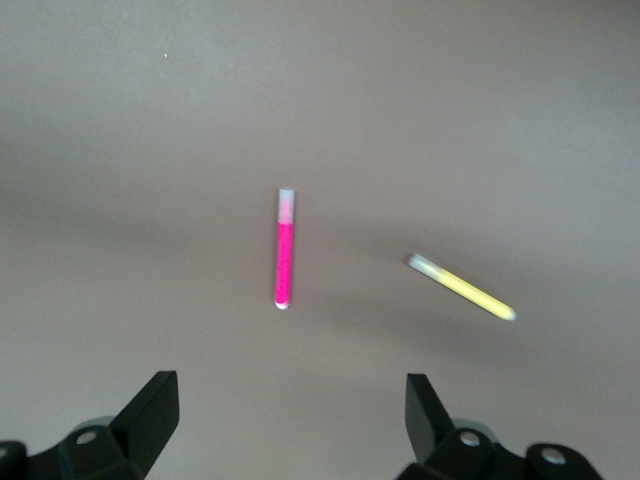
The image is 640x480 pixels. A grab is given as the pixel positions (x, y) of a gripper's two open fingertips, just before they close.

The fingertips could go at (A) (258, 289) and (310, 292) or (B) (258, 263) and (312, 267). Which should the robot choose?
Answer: B

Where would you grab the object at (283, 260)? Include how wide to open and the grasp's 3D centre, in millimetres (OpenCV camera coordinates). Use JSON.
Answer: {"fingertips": [[269, 248], [302, 250]], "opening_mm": 36, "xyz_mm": [-40, 8, 419]}

